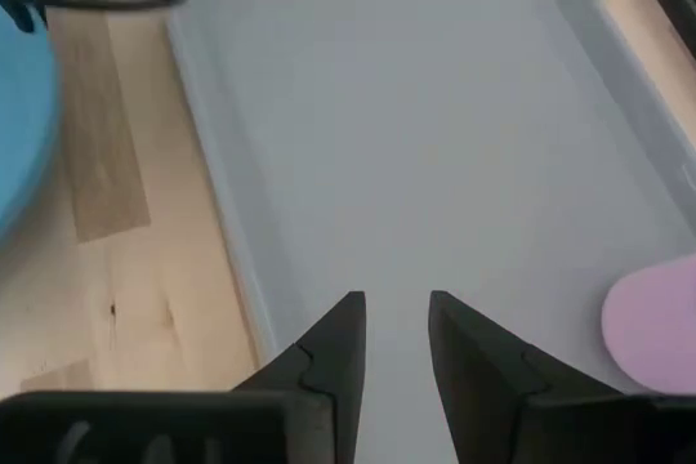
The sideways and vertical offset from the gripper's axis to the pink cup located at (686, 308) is 165 mm to the right and 59 mm down.
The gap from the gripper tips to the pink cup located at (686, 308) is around 201 mm.
